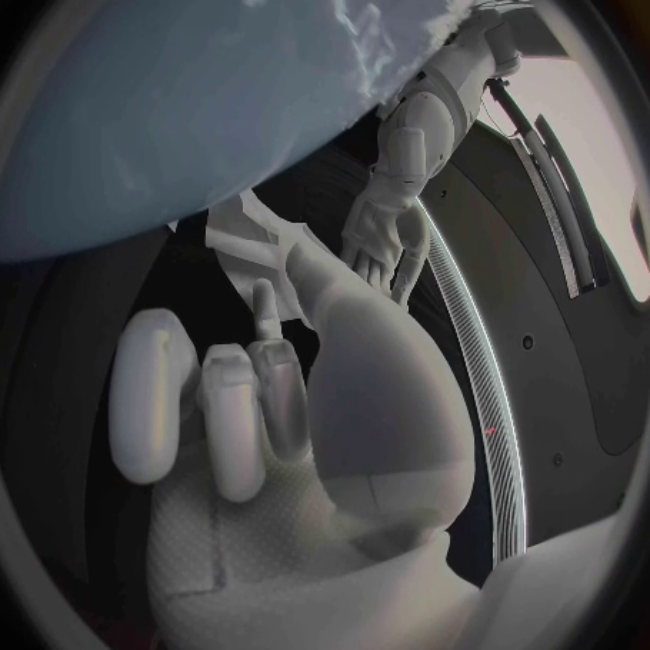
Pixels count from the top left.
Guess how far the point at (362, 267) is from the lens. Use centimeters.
24.9 cm
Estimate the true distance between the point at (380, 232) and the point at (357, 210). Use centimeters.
3.7 cm
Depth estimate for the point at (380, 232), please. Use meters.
0.237 m
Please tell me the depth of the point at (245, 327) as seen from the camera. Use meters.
0.534 m
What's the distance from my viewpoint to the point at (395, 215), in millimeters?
226 mm
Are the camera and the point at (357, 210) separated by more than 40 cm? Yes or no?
no
